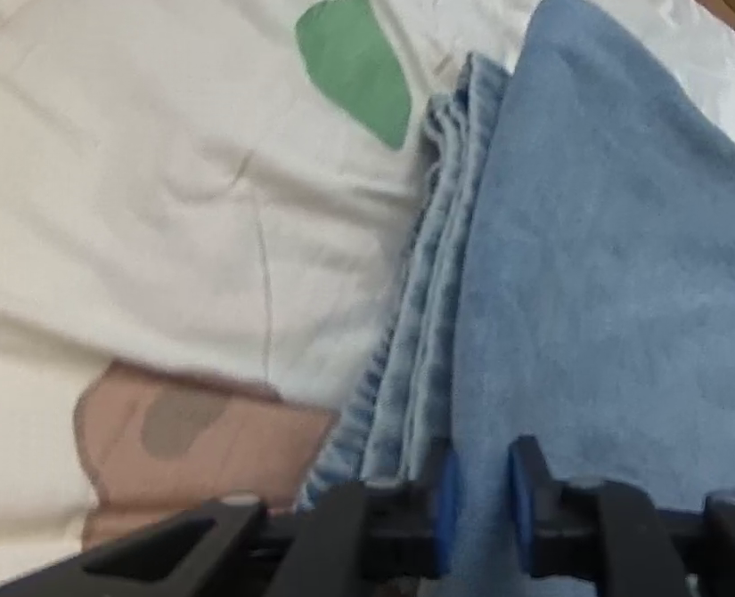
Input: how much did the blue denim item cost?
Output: i can't tell its price from a photo.
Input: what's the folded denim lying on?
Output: a cream printed fabric
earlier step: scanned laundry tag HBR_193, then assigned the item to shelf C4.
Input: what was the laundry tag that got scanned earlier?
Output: the scanned laundry tag was HBR_193.
Input: Estimate the distance from the camera to pixel (179, 199). I need it in centimeters. Digits only.
Output: 23.0
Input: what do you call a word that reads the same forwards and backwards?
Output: it's called a palindrome.
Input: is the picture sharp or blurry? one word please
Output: blurry
Input: So how far away from us is the cream bedspread at pixel (69, 167) in this picture? I need it in centimeters. Digits only.
Output: 22.0
Input: How far away does pixel (439, 488) sit from the point where this was shot? I need it in centimeters. Digits only.
Output: 10.6
